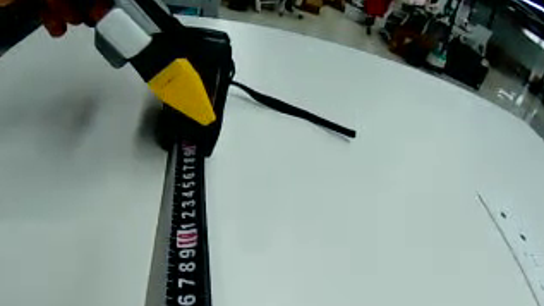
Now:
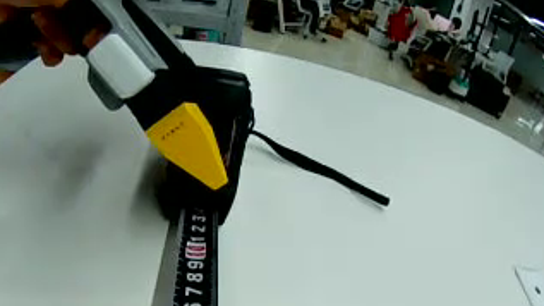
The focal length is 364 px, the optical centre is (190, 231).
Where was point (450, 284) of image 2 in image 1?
[418, 204]
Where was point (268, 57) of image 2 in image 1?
[249, 27]
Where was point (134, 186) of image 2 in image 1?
[136, 125]
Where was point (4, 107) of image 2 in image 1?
[9, 71]
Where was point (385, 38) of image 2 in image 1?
[361, 13]
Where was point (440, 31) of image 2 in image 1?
[417, 5]
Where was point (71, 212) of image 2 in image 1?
[80, 148]
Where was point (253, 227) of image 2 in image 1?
[238, 155]
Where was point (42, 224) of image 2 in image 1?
[55, 159]
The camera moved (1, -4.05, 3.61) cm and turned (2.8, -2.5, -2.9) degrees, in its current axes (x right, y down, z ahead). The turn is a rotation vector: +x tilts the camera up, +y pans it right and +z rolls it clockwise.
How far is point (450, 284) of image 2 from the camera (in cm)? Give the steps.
In image 1: (418, 204)
Lens distortion: too large to triangulate
Estimated depth ≈ 22.3 cm
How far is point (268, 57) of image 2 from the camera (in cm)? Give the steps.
In image 1: (249, 27)
Lens distortion: too large to triangulate
Estimated depth ≈ 53.3 cm
